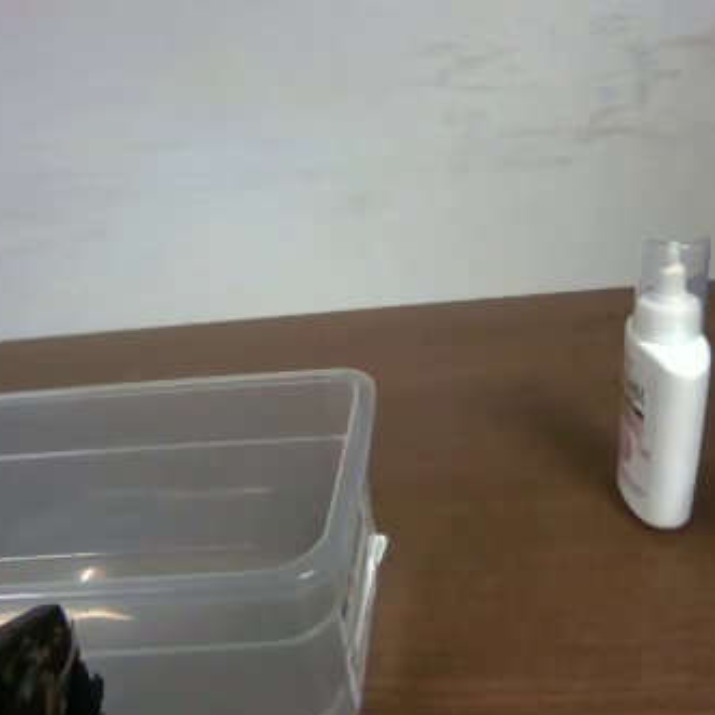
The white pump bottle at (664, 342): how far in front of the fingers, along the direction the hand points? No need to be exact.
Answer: 22 cm
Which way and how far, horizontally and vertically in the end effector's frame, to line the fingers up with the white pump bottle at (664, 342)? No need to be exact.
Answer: 11 cm right, 4 cm down
